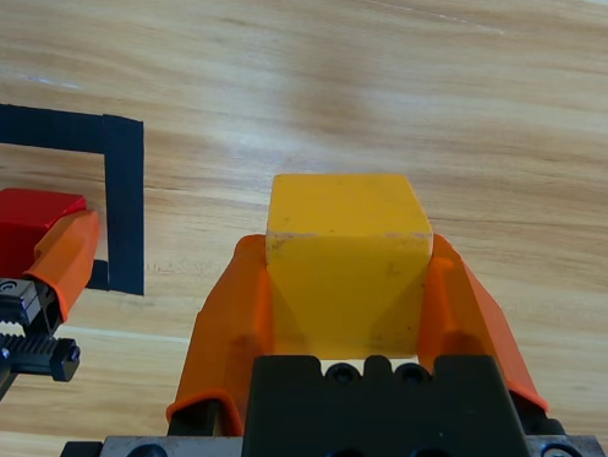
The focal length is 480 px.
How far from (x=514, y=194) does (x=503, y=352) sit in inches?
7.12

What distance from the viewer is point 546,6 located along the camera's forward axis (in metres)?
0.216

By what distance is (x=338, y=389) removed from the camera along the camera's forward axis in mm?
76

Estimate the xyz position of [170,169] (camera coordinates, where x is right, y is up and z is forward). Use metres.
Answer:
(-0.069, 0.031, 0.251)

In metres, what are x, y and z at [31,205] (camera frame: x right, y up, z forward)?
(-0.130, 0.011, 0.231)

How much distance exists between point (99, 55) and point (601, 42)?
0.785 ft

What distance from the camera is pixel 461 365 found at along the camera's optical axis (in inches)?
3.18

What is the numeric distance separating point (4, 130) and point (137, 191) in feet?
0.231

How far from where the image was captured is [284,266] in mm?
125

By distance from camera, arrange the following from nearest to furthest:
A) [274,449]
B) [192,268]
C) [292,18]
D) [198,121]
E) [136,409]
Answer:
1. [274,449]
2. [292,18]
3. [198,121]
4. [192,268]
5. [136,409]

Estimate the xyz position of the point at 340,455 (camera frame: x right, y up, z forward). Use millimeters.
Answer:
(5, -32, 67)

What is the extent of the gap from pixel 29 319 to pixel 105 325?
0.119 m

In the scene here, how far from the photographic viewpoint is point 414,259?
0.404 feet

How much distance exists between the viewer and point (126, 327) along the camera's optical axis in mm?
292

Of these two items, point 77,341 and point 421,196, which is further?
point 77,341

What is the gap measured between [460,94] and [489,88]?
0.015 metres

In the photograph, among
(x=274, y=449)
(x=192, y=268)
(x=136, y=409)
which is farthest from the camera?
(x=136, y=409)

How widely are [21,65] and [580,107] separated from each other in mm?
275

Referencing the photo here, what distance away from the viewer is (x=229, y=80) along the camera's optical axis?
232 millimetres

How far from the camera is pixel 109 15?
0.725 ft

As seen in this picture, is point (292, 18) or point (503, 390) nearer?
point (503, 390)

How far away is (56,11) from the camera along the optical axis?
22.1 cm
